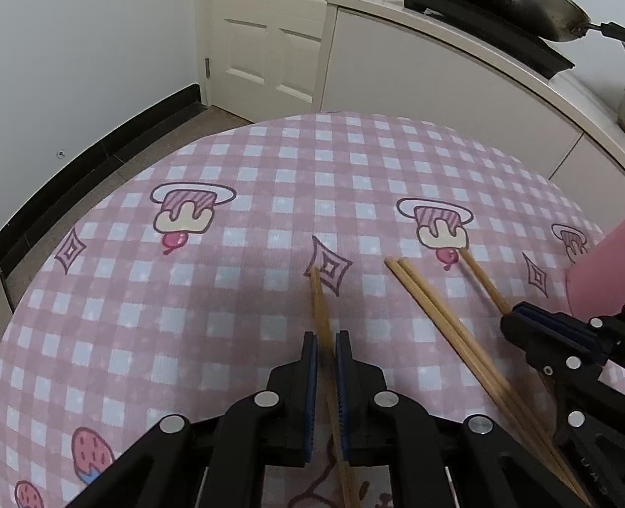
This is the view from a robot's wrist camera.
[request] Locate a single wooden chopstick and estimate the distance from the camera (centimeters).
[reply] [319, 300], 14 centimetres
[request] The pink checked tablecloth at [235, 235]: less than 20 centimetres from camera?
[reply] yes
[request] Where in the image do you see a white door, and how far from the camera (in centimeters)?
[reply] [264, 28], 93 centimetres
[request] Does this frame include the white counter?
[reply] yes
